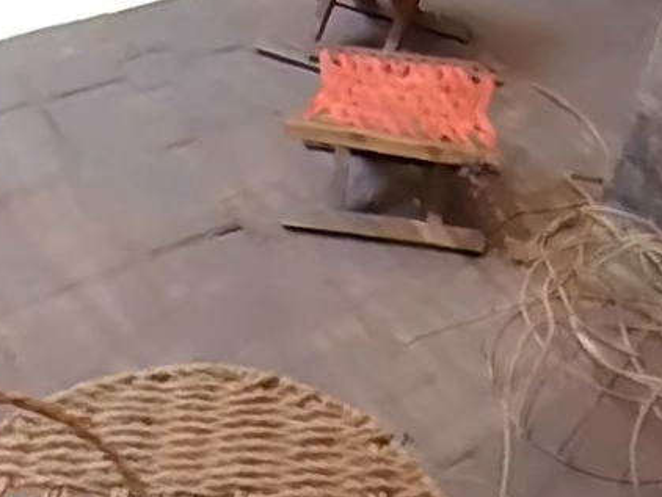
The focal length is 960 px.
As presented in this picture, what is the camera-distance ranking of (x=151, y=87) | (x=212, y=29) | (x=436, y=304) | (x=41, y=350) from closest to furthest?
(x=41, y=350)
(x=436, y=304)
(x=151, y=87)
(x=212, y=29)

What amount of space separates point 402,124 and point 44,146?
1.835 ft

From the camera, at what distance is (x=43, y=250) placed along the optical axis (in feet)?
4.24

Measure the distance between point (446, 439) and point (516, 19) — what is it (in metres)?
0.98

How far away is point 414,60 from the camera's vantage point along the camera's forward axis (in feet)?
4.61

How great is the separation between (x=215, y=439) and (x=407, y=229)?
0.90 meters

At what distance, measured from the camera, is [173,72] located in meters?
1.62

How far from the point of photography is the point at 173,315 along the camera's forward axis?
48.67 inches

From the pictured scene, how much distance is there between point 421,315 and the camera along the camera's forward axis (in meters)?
1.29

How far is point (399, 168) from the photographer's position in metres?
1.48

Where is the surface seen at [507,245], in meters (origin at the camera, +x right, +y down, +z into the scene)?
(0.248, -0.005, 1.361)

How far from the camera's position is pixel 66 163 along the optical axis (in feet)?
4.69

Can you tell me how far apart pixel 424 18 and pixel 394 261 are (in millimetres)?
690

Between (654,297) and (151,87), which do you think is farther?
(151,87)

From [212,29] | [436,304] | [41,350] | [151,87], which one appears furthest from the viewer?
[212,29]

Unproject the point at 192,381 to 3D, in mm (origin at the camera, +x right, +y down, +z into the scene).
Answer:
(-74, 71, 519)

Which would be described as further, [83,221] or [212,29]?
[212,29]

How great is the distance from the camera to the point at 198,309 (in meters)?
1.25

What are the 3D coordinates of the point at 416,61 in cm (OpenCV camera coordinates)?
(12.5, -27.3, 140.0)

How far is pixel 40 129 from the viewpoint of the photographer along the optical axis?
1.48m

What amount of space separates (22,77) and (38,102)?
2.71 inches

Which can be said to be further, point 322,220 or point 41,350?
point 322,220

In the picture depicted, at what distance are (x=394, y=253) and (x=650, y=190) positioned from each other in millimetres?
367
